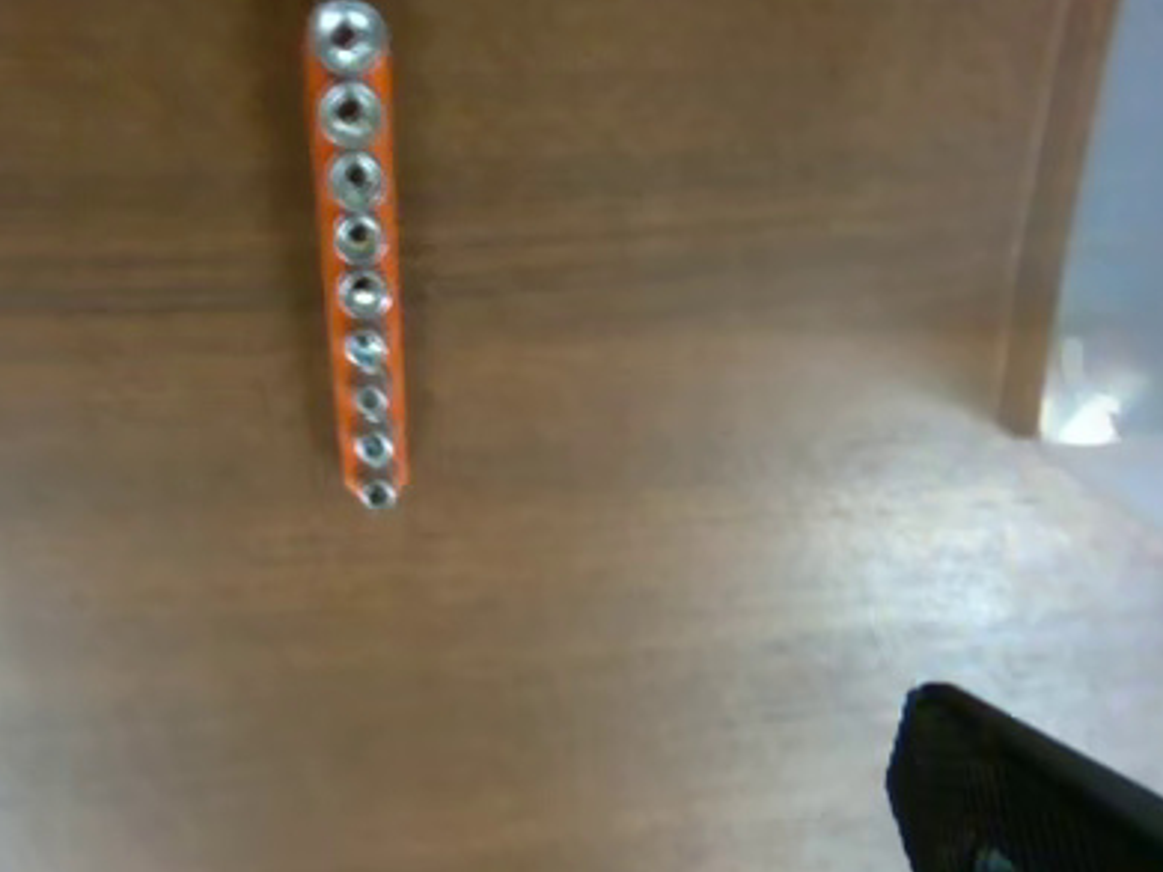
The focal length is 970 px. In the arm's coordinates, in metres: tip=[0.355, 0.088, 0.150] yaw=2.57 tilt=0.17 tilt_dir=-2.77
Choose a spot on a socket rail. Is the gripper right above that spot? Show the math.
Socket rail: pixel (355, 248)
Spot straight below the gripper: (378, 353)
Offset right in the picture ≈ -0.004 m
Offset up in the picture ≈ 0.025 m
Picture right, in the arm's axes = (cos(yaw), sin(yaw)) = (cos(2.57), sin(2.57)) = (-0.841, 0.541)
Picture up, in the arm's axes = (-sin(yaw), cos(yaw)) = (-0.541, -0.841)
Move = offset right * picture right + offset up * picture up = -0.004 * (-0.841, 0.541) + 0.025 * (-0.541, -0.841) = (-0.010, -0.023) m
Goal = tip + move = (0.355, 0.088) + (-0.010, -0.023) = (0.345, 0.065) m
Distance to move = sqrt((-0.010)^2 + (-0.023)^2) = 0.025 m
Lined up (within 0.02 m)? 0.025 >= 0.02, so no
